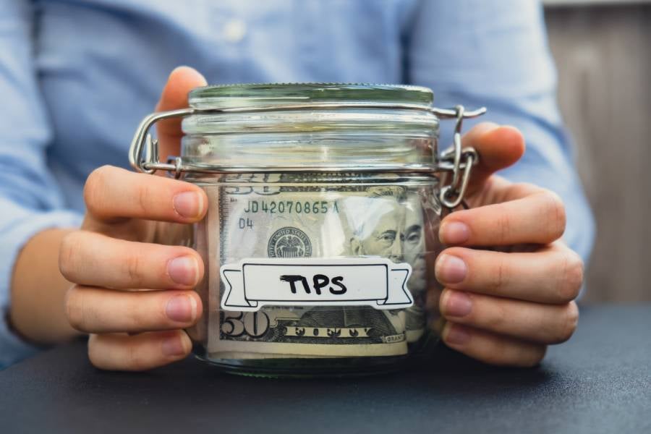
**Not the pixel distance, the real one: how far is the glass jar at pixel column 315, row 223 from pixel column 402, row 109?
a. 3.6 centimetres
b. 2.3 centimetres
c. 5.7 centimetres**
c

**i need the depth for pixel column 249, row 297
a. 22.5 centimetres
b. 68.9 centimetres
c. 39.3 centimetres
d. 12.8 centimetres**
c

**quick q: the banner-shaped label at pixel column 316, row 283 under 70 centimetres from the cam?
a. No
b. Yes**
b

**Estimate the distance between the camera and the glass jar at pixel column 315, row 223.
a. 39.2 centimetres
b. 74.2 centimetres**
a

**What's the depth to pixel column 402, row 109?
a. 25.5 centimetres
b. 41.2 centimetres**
b

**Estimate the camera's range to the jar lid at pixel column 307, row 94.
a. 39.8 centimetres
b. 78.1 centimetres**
a

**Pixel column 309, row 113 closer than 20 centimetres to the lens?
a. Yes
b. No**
b

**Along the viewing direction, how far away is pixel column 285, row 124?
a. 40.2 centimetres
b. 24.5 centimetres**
a

